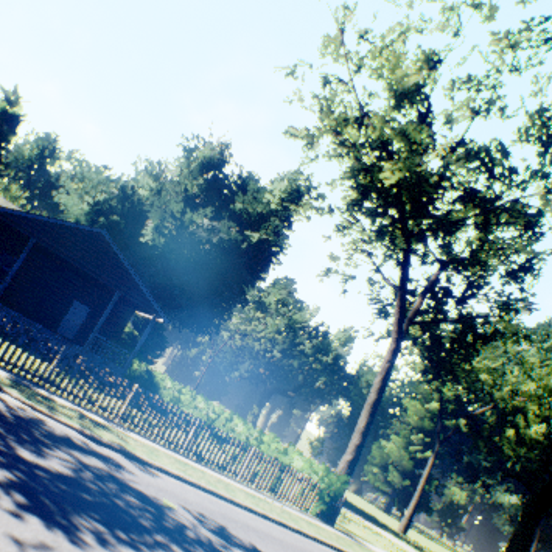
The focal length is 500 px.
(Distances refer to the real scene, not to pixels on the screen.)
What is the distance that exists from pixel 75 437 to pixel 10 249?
2068 centimetres

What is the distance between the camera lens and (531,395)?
46.6m

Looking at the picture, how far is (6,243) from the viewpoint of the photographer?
26.1 m

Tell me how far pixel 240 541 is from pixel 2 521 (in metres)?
5.57

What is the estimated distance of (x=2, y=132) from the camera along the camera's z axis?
58285mm

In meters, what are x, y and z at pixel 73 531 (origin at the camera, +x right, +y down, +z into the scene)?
(-2.24, 2.83, 5.10)

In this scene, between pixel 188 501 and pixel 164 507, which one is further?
pixel 188 501

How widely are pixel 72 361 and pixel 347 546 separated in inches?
402

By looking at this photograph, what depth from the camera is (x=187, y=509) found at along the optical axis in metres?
9.03

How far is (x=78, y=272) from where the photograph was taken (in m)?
26.3

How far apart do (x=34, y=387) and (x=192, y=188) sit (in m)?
35.7

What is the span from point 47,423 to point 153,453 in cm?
367

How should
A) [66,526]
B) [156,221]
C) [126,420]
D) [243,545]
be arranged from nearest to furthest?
[66,526] < [243,545] < [126,420] < [156,221]

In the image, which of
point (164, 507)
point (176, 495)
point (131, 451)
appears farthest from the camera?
point (131, 451)

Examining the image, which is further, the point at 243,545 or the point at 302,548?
the point at 302,548

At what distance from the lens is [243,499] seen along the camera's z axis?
512 inches

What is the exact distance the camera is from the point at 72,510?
221 inches

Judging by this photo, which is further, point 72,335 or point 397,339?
point 72,335

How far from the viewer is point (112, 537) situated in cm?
558

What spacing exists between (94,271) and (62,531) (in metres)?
20.7

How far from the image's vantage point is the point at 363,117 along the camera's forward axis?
2395cm

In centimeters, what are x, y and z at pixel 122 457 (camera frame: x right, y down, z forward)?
(-333, 393, 1014)

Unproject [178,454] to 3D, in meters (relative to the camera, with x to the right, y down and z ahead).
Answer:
(-2.96, 5.35, 14.30)
